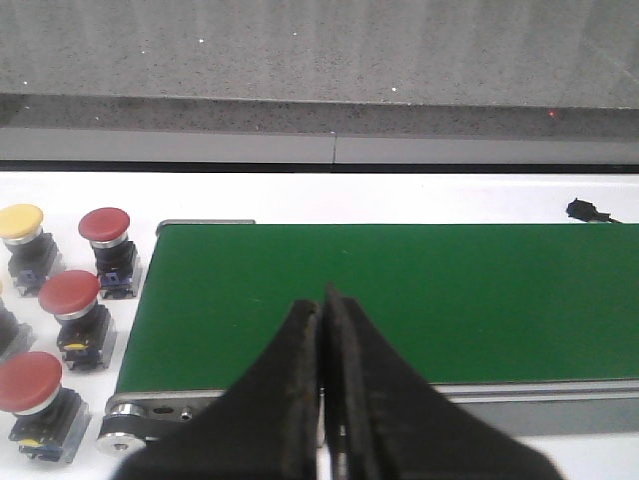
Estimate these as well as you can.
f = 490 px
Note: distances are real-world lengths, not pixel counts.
1. Point (197,119) from point (184,202), distance?
Around 9 cm
2. Need to know if point (174,249) is further from the camera than point (520,161). Reply YES or NO.
NO
3. Compute the depth of point (184,202) in camera coordinates.
Around 53 cm
4. distance from camera to point (437,254)?
Around 39 cm
5. Camera distance of point (197,119)?
Around 53 cm
6. Point (432,306) to point (174,249), how far?
Around 20 cm
